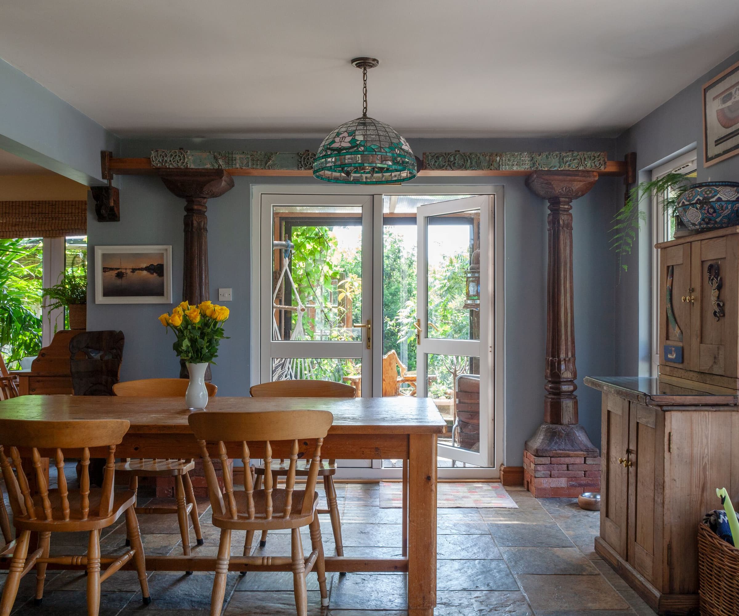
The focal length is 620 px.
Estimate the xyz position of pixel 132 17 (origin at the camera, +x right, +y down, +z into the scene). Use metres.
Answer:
(-1.02, -1.26, 2.66)

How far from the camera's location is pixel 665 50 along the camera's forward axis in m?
2.97

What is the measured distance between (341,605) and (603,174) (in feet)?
10.8

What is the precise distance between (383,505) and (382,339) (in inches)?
46.7

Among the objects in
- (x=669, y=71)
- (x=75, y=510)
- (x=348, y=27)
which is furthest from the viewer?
(x=669, y=71)

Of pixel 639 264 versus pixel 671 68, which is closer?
pixel 671 68

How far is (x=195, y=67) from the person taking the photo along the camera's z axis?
322 cm

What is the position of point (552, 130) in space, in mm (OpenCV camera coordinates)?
(1283, -1246, 4324)

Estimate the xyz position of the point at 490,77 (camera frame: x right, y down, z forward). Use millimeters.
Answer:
(657, -1253, 3355)

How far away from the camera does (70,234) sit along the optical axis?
5613mm

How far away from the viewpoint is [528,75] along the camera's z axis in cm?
333

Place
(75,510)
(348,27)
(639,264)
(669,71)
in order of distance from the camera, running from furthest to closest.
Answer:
(639,264)
(669,71)
(348,27)
(75,510)

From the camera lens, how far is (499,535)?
136 inches

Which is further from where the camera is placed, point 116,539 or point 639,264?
point 639,264

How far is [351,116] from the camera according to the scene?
4062 mm

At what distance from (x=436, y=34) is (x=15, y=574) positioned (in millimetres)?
2800

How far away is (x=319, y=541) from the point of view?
2.54 meters

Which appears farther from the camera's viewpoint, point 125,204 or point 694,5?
point 125,204

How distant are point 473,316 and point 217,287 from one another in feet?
6.24

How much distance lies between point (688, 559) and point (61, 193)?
220 inches

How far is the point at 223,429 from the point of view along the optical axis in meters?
2.17

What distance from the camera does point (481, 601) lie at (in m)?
2.63

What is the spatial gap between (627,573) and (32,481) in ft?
9.66
